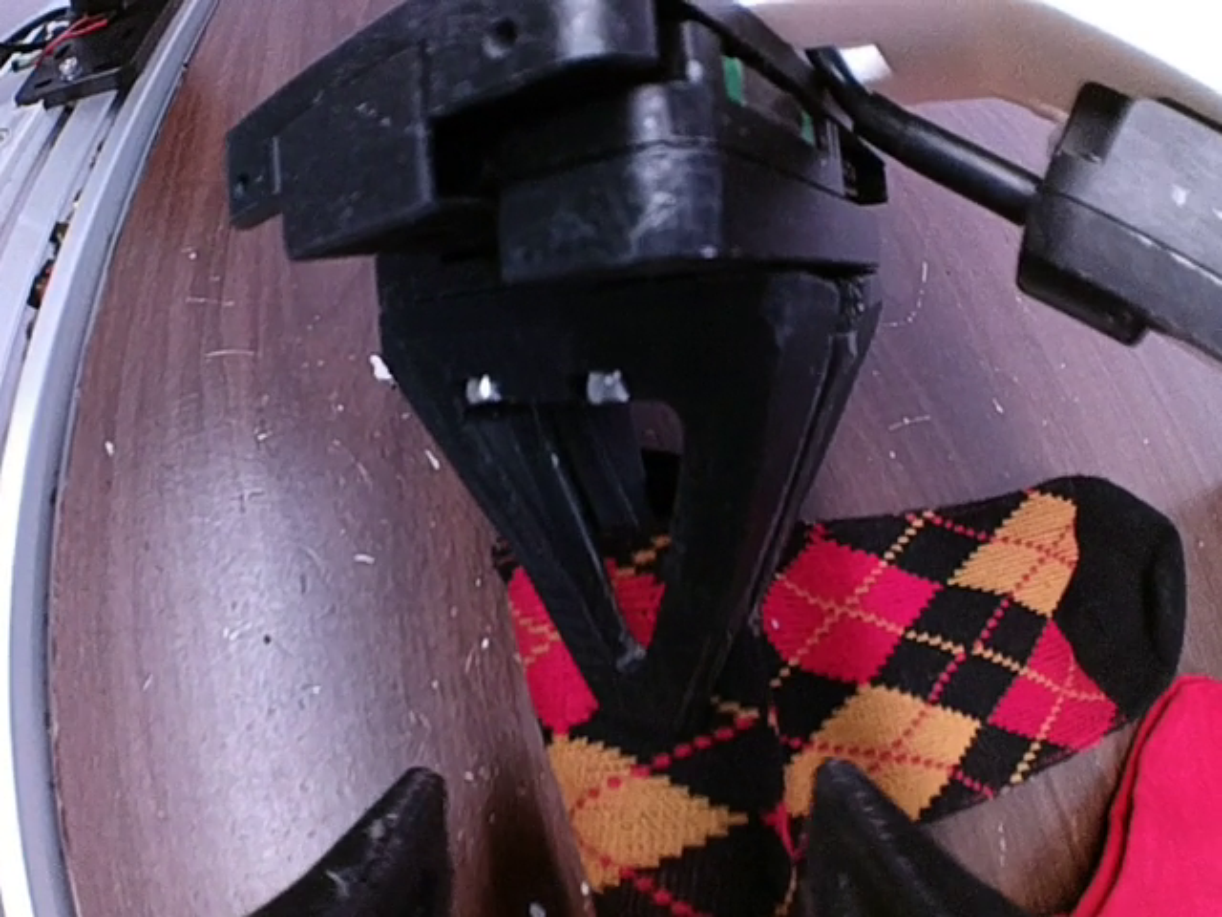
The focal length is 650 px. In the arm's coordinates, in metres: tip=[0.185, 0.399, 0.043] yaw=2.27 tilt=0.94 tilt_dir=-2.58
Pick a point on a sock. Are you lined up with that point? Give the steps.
Sock: pixel (957, 648)
Where the gripper would land if it went straight down: (626, 802)
Error right in the image ~ 0.087 m
Error up in the image ~ 0.029 m
Image right, in the arm's axes = (cos(yaw), sin(yaw)) = (cos(2.27), sin(2.27)) = (-0.644, 0.765)
Image up, in the arm's axes = (-sin(yaw), cos(yaw)) = (-0.765, -0.644)
Move = error right * image right + error up * image up = 0.087 * (-0.644, 0.765) + 0.029 * (-0.765, -0.644) = (-0.078, 0.048) m
Goal = tip + move = (0.185, 0.399) + (-0.078, 0.048) = (0.107, 0.447) m
Length of the move = sqrt((-0.078)**2 + 0.048**2) = 0.092 m
Lined up (within 0.02 m)? 0.092 >= 0.02, so no
